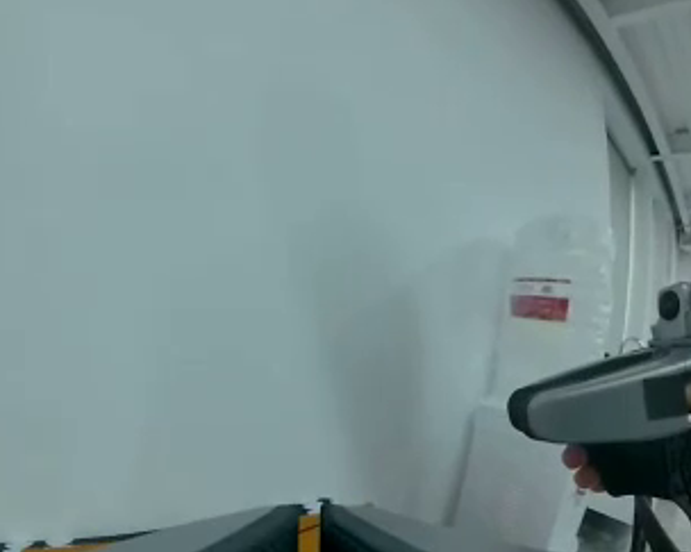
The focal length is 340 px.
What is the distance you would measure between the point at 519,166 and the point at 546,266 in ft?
1.556

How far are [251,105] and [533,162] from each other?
41.51 inches

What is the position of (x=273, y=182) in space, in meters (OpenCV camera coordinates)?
(-0.127, -0.172, 0.619)

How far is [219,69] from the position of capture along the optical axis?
56.4 cm

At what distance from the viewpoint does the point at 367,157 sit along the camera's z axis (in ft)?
2.447

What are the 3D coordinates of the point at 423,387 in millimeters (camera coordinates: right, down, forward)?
(203, 278, 836)

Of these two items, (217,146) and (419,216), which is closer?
(217,146)

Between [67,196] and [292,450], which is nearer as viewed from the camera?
[67,196]

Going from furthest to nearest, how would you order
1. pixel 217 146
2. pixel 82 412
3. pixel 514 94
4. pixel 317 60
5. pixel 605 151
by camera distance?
pixel 605 151 > pixel 514 94 > pixel 317 60 > pixel 217 146 > pixel 82 412

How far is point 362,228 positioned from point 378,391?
0.363 m

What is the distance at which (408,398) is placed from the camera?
80.3 centimetres

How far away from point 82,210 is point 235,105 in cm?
31.3

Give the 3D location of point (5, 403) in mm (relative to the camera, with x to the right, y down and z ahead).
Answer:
(-494, 165, 341)

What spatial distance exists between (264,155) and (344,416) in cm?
54.4

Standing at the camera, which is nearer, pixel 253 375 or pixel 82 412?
pixel 82 412

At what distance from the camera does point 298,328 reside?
0.636 meters

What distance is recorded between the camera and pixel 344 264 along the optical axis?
0.702 m

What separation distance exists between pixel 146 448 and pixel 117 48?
0.667 metres

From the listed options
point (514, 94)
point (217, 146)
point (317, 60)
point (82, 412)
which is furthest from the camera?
point (514, 94)

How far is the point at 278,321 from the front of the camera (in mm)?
613

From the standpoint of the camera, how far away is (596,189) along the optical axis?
1678mm

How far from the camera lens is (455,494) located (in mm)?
938

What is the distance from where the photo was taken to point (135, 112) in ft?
1.580
